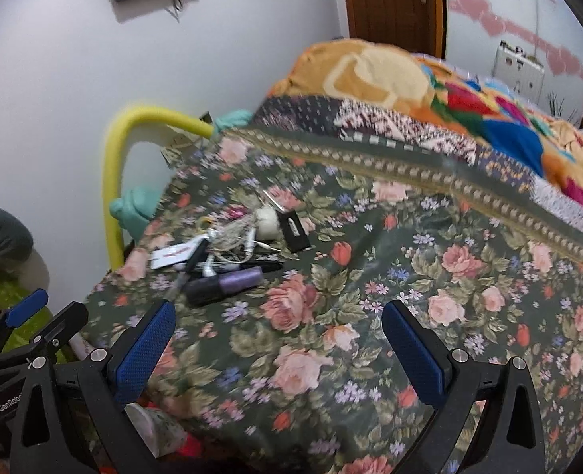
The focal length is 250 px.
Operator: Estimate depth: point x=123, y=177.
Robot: ~75 centimeters
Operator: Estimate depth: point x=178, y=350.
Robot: ~21 centimeters
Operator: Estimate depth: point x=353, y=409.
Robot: ~18 centimeters
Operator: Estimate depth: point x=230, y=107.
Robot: ~113 centimeters
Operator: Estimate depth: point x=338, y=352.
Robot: ~22 centimeters
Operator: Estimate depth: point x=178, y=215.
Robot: ~34 centimeters
